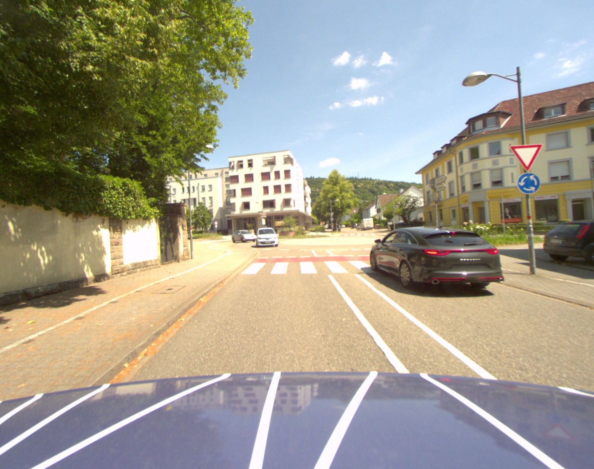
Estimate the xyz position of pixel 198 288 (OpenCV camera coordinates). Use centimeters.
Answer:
(-263, 143, 741)

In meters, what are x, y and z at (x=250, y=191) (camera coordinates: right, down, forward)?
(-9.83, -9.06, 58.43)

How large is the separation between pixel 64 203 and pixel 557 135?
42540 mm

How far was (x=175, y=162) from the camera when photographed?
1260 centimetres

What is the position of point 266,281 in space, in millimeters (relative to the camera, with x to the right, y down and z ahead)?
(-999, 1437, 8762)

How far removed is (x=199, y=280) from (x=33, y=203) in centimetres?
458

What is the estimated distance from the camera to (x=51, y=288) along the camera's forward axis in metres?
6.21

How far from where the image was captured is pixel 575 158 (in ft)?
102

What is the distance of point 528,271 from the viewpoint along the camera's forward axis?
9655 mm

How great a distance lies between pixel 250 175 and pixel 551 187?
4555cm

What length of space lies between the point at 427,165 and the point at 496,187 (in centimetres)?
1544

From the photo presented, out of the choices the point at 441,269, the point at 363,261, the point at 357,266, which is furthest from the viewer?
the point at 363,261

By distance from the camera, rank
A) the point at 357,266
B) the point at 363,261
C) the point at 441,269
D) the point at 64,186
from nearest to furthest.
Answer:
the point at 441,269
the point at 64,186
the point at 357,266
the point at 363,261

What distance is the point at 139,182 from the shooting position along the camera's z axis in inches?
459

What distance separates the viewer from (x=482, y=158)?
1335 inches

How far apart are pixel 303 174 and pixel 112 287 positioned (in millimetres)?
69565

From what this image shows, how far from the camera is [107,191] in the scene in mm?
7934

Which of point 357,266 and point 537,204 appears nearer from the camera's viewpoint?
point 357,266

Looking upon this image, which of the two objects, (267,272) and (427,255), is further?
(267,272)

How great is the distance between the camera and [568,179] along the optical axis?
31.7 metres

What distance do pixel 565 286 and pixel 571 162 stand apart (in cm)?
3325

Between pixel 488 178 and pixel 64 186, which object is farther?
pixel 488 178

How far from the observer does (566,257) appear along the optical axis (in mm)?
9919
